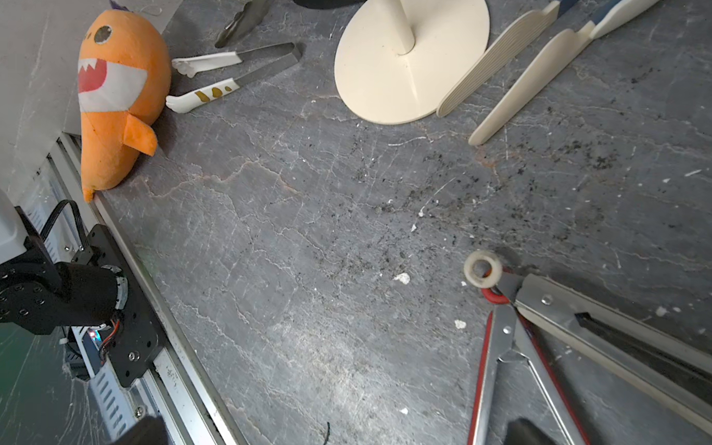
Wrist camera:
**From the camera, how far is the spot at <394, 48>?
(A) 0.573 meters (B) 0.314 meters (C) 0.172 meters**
B

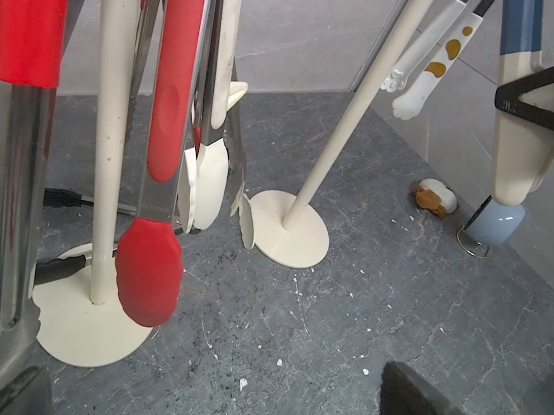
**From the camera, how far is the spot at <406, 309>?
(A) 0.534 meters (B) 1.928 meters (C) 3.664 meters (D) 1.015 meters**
A

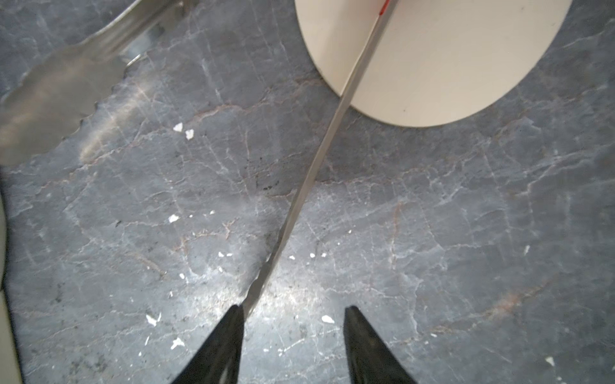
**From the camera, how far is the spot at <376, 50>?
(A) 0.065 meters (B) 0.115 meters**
B

